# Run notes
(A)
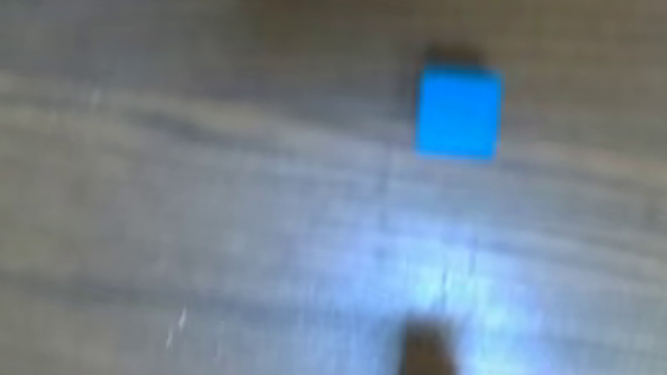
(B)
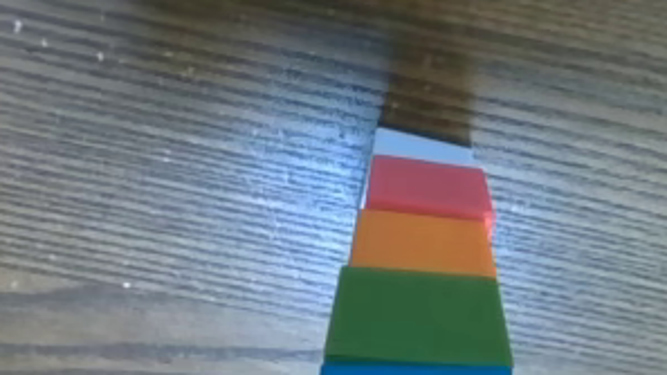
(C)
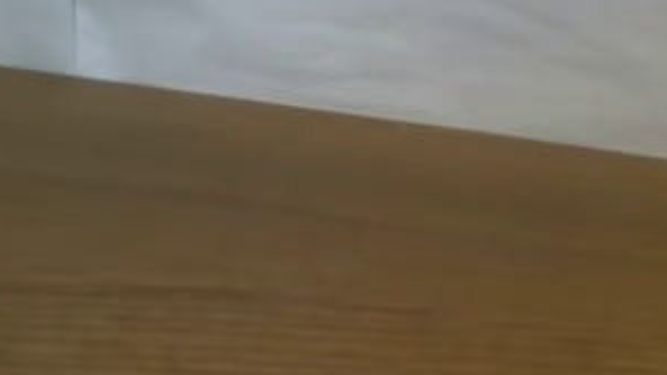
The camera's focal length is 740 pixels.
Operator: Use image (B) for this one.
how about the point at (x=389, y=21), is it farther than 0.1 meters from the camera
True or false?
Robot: True.
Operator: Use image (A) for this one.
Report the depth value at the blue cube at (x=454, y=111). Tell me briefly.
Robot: Depth: 0.244 meters.
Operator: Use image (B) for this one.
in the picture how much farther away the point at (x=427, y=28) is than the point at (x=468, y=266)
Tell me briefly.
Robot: By about 0.062 meters.
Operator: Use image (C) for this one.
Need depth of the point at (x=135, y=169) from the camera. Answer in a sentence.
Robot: It's roughly 0.516 meters from the lens.
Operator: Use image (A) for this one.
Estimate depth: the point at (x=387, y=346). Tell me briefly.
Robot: Close to 0.285 meters.
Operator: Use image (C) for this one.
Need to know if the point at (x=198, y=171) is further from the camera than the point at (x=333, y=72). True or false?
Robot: False.
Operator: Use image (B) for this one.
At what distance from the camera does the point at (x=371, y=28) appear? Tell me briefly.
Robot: Close to 0.188 meters.
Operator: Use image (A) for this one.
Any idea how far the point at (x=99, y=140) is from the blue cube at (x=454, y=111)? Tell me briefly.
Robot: Best guess: 0.136 meters.
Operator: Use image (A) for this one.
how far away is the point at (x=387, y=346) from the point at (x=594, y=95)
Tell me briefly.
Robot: Roughly 0.123 meters.
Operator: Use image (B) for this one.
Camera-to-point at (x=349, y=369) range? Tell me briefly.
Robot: Roughly 0.102 meters from the viewpoint.
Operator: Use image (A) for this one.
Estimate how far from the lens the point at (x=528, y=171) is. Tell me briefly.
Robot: Somewhere near 0.268 meters.
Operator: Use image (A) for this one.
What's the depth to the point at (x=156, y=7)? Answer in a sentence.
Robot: The depth is 0.281 meters.
